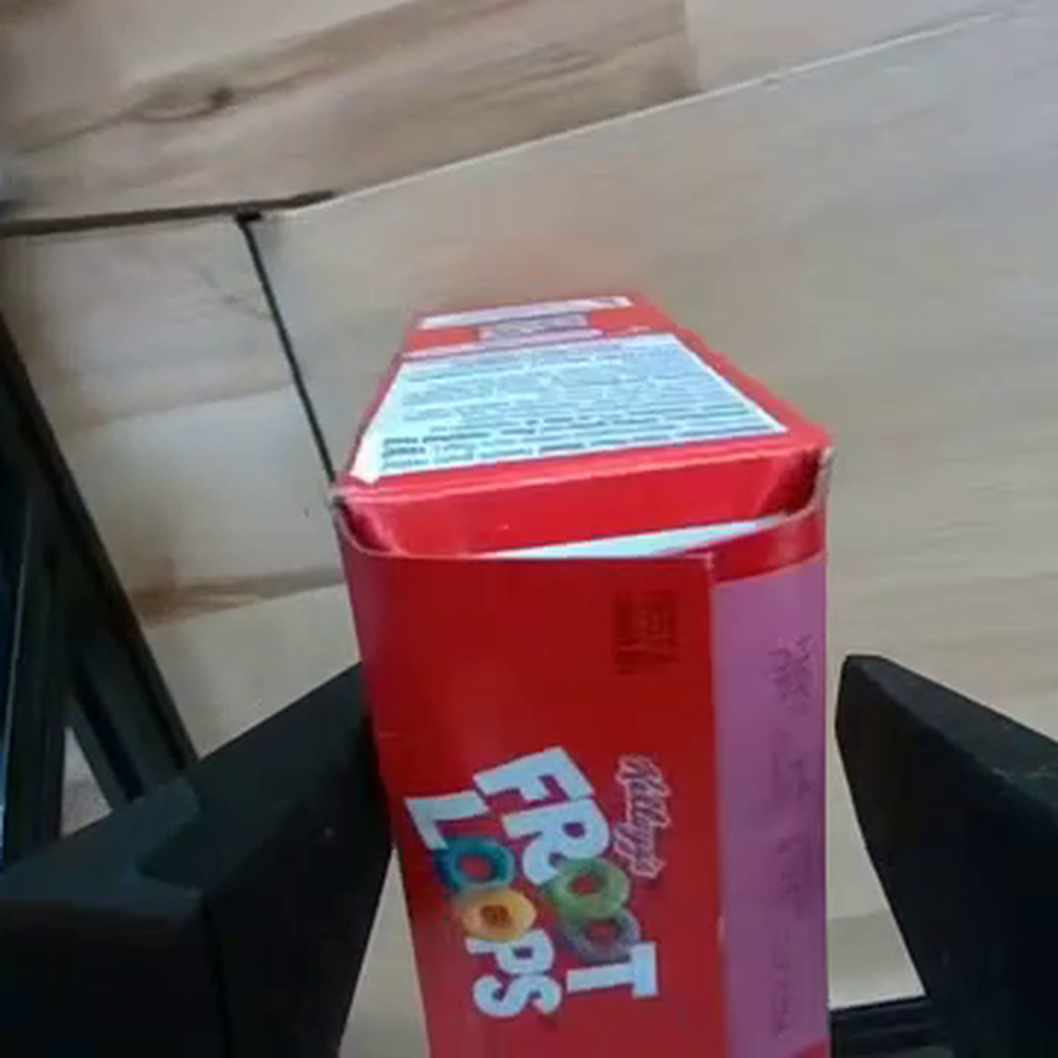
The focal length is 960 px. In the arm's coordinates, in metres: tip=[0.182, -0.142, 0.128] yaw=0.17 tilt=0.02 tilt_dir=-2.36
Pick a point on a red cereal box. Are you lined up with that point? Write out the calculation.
Red cereal box: at (580, 495)
Spot straight below the gripper: (637, 703)
Offset right in the picture ≈ -0.007 m
Offset up in the picture ≈ 0.034 m
Picture right, in the arm's axes = (cos(yaw), sin(yaw)) = (cos(0.17), sin(0.17)) = (0.986, 0.169)
Picture up, in the arm's axes = (-sin(yaw), cos(yaw)) = (-0.169, 0.986)
Move = offset right × picture right + offset up × picture up = -0.007 × (0.986, 0.169) + 0.034 × (-0.169, 0.986) = (-0.013, 0.032) m
New position = tip + move = (0.182, -0.142) + (-0.013, 0.032) = (0.169, -0.110) m
Length of the move = √((-0.013)² + 0.032²) = 0.035 m
Lined up (within 0.02 m)? 0.035 ≥ 0.02, so no
